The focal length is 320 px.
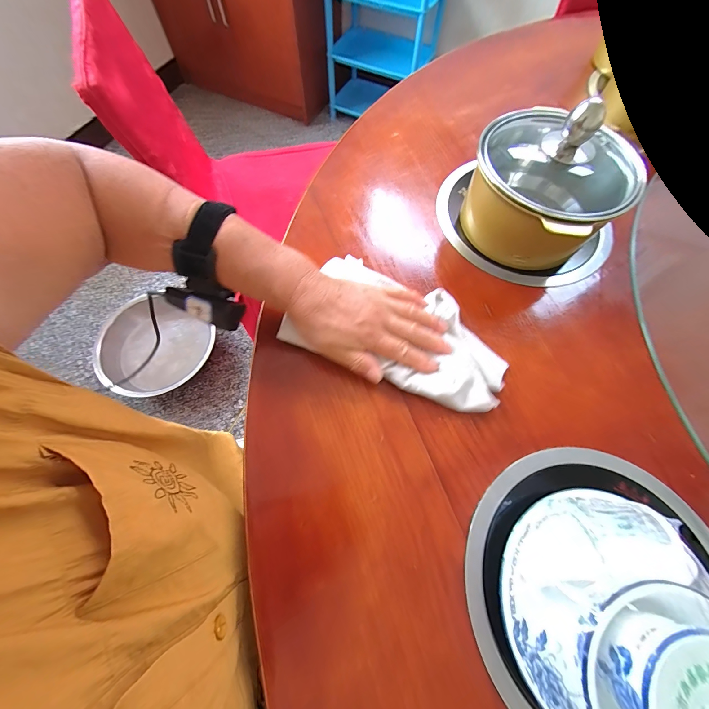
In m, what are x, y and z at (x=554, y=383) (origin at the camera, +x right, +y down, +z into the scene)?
(0.202, 0.029, 0.318)

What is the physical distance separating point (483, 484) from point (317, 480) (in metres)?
0.147

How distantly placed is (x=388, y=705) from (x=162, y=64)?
2578 mm

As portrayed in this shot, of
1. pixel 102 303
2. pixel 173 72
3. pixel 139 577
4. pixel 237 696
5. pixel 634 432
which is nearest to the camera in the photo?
pixel 139 577

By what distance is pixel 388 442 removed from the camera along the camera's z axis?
29.4 cm

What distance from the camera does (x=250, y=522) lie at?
0.268m

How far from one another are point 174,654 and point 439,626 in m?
0.180

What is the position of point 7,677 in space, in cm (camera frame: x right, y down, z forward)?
(-12.7, 11.8, 11.5)

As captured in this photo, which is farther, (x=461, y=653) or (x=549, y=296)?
(x=549, y=296)

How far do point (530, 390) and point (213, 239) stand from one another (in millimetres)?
325

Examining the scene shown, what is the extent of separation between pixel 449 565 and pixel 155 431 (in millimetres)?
265

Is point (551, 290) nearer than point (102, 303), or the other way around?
point (551, 290)

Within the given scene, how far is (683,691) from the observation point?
0.168 meters

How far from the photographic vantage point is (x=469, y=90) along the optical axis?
0.519m

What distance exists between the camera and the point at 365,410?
0.303m

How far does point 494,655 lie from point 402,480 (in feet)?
0.437

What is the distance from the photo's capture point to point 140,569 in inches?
6.78

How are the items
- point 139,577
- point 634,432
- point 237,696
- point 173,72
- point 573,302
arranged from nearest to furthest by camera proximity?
point 139,577 < point 237,696 < point 634,432 < point 573,302 < point 173,72

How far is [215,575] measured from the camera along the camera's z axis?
0.233 metres

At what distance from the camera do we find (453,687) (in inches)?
8.89

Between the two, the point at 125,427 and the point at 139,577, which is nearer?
the point at 139,577

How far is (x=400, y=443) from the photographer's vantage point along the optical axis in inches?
11.58

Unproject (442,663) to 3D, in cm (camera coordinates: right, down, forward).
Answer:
(6.4, 22.5, 23.0)
